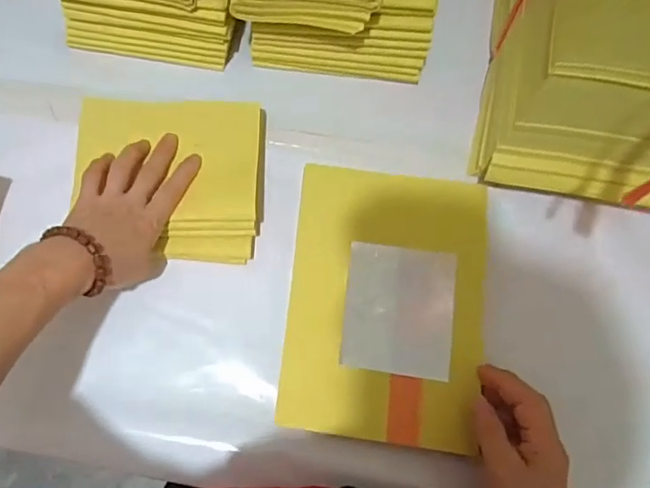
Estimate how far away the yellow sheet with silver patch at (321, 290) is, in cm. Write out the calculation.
Edge pixels: (411, 176), (379, 442)
Actual size ≈ 22.3 cm
Size in pixels = √((411 - 379)² + (442 - 176)²) = 268 px
Focal length ≈ 540 px
Distance from the camera = focal length × actual size / size in pixels = 540 × 22.3 / 268 = 44.9 cm
